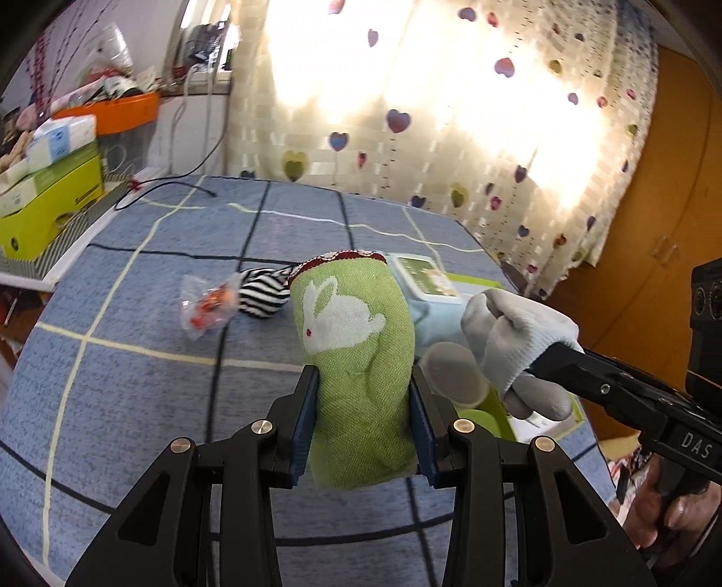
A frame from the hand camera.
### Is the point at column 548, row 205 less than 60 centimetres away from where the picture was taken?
Nope

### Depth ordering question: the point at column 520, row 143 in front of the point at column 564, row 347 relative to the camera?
Nope

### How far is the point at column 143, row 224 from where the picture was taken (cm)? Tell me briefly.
Somewhere near 33.5 centimetres.

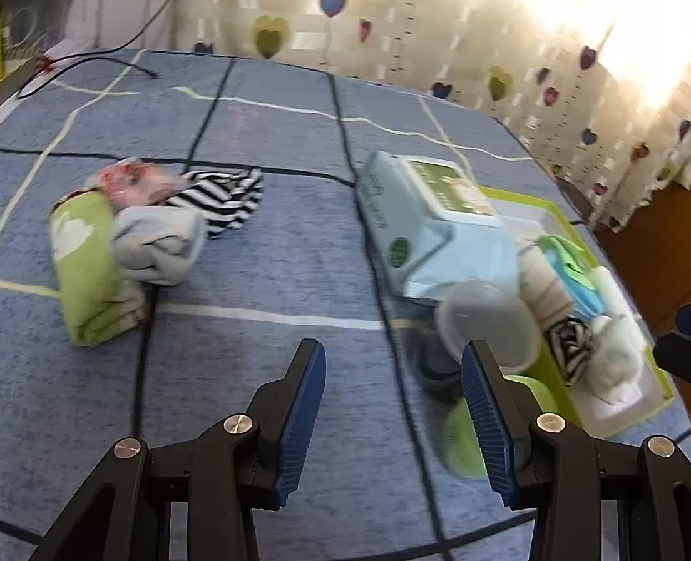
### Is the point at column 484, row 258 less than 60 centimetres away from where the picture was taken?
Yep

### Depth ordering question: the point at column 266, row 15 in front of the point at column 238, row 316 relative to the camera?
Nope

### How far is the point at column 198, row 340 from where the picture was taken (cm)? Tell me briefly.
Somewhere near 22.7 centimetres.

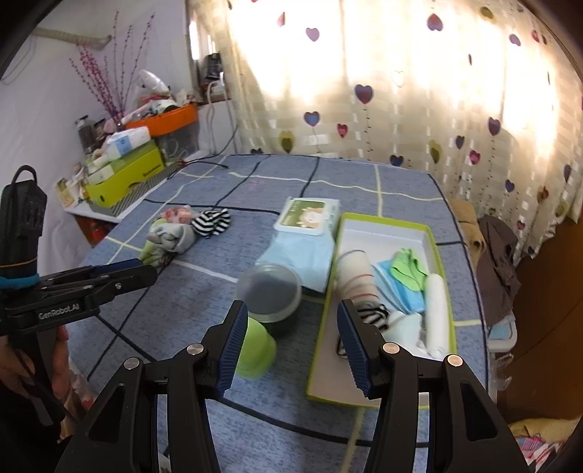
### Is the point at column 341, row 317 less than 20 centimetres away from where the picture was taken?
Yep

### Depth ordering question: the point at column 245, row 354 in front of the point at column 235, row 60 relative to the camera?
Yep

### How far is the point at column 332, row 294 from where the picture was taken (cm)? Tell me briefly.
Somewhere near 25.9 centimetres.

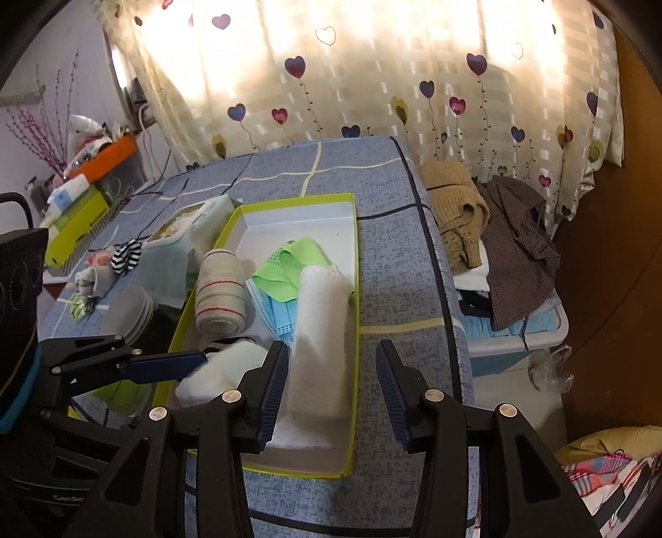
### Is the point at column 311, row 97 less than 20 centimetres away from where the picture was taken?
Nope

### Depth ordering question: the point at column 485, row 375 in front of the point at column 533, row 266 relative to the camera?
Nope

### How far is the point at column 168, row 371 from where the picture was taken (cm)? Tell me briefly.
Somewhere near 13.2 centimetres.

